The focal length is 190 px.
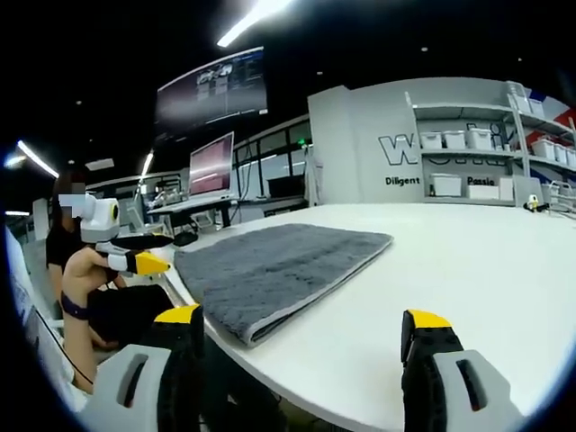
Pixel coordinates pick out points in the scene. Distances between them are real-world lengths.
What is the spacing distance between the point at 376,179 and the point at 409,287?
2.83 m

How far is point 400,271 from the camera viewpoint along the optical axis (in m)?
0.23

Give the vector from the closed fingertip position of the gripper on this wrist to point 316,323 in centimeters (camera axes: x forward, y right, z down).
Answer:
(3.1, 0.4, 3.6)

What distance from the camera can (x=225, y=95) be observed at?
589 millimetres

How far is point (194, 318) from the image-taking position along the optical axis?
89 millimetres

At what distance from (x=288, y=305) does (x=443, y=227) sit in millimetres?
481

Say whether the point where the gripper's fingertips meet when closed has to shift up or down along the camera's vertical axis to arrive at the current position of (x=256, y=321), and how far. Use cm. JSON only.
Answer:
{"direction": "down", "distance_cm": 2.3}

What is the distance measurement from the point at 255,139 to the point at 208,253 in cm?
502.5

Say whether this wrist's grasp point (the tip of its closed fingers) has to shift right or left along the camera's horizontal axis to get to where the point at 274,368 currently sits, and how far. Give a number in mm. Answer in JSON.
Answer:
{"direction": "left", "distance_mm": 30}

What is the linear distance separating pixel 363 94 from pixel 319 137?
3.604ft

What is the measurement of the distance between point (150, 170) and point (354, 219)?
6.10 m

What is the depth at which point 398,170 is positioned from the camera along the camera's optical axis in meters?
2.46

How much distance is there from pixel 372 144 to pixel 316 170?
985 mm

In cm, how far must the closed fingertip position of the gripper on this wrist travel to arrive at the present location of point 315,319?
5.1

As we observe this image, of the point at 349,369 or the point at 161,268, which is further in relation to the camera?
the point at 161,268

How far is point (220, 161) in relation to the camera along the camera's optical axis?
0.67 meters

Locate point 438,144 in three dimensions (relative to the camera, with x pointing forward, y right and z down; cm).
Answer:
(167.0, 166.0, -95.8)

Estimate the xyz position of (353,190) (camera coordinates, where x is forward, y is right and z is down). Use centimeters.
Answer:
(278.5, 81.8, -52.3)

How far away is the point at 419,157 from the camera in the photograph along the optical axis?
5.645ft

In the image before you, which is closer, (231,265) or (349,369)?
(349,369)

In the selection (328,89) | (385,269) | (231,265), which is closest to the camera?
(385,269)

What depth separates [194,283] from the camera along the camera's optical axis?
222mm

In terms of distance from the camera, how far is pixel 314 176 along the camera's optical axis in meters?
2.86

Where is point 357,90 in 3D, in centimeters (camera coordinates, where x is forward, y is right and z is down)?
(248.8, 97.2, -224.1)

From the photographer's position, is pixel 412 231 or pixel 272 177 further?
pixel 272 177

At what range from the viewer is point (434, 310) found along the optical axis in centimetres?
13.5

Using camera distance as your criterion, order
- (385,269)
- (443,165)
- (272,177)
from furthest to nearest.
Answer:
1. (272,177)
2. (443,165)
3. (385,269)
